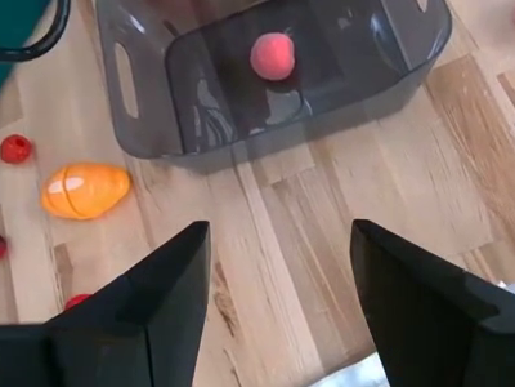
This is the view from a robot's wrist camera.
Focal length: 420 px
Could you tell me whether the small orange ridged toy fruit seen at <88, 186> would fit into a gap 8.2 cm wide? Yep
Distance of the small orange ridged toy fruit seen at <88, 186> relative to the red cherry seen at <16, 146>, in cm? Straight line: 9.4 cm.
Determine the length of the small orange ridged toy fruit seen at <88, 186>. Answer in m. Roughly 0.061 m at its longest.
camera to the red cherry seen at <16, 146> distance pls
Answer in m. It's 0.351 m away.
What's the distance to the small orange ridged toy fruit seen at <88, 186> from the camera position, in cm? About 30.8 cm from the camera.
